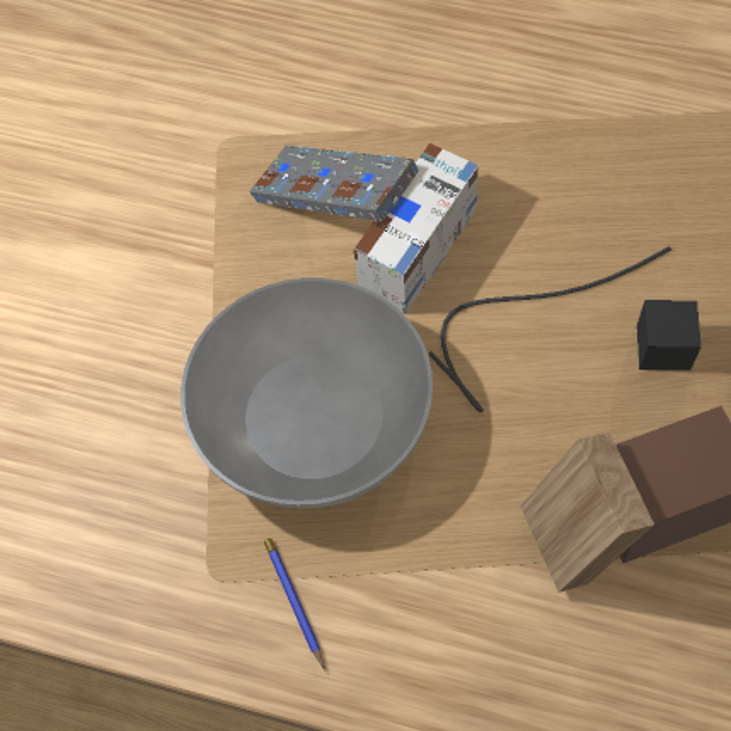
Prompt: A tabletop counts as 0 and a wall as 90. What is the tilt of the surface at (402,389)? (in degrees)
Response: 45 degrees

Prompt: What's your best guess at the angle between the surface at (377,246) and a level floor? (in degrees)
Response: 0 degrees

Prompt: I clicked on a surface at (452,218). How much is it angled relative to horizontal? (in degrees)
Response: 89 degrees

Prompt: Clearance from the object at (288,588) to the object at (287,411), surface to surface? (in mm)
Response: 34 millimetres

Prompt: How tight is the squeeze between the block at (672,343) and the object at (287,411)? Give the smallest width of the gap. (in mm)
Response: 182 millimetres

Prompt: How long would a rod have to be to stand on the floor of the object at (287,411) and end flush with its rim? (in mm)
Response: 56 millimetres

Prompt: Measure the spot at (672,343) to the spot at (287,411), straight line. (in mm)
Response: 327 millimetres

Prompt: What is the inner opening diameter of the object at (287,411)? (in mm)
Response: 194 millimetres

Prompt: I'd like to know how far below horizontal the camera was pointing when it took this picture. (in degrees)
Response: 63 degrees

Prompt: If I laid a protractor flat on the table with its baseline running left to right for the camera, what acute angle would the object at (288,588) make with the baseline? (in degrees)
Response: 66 degrees

